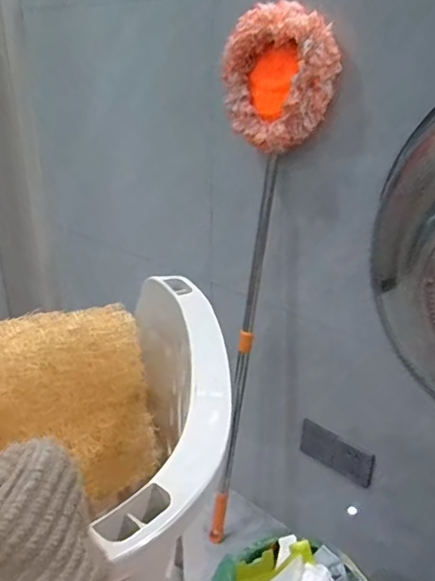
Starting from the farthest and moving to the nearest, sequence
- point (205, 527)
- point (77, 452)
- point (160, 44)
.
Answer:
1. point (205, 527)
2. point (160, 44)
3. point (77, 452)

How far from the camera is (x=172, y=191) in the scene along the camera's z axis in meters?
1.20

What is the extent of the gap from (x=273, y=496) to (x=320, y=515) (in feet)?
0.39

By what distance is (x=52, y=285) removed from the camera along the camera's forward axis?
1592 millimetres

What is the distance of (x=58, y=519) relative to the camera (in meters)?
0.13

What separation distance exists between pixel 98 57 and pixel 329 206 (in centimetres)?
65.1

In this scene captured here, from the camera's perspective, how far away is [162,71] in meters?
1.11

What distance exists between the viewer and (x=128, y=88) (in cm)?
118.5

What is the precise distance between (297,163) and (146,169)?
1.264ft

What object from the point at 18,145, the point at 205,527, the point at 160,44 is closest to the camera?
the point at 160,44

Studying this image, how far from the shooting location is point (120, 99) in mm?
1209

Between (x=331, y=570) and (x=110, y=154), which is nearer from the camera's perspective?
(x=331, y=570)

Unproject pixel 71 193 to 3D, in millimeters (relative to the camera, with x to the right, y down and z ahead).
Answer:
(-388, -256, 1410)

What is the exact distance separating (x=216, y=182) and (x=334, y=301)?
34.7cm

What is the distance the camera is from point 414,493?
3.434 ft

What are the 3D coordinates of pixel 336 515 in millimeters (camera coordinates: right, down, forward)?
(267, 503, 1172)

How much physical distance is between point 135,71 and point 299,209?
479mm

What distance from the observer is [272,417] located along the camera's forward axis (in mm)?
1211

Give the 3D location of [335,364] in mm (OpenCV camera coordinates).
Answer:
(238, 149, 1063)

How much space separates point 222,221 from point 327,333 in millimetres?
324

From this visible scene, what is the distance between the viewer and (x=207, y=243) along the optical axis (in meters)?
1.19

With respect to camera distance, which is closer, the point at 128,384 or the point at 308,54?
the point at 128,384
